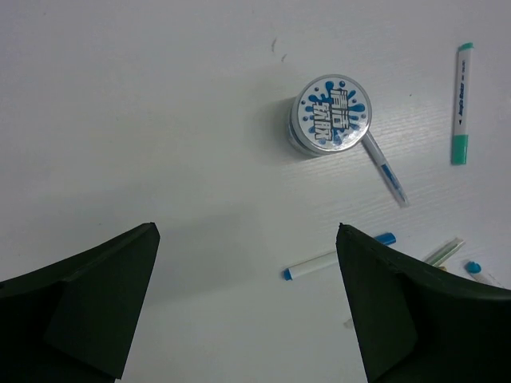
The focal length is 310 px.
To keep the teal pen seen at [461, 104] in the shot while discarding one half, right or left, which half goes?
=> left
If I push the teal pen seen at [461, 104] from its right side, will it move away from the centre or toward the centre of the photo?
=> toward the centre
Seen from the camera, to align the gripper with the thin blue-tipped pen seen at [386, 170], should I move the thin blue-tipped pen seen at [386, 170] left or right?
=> left
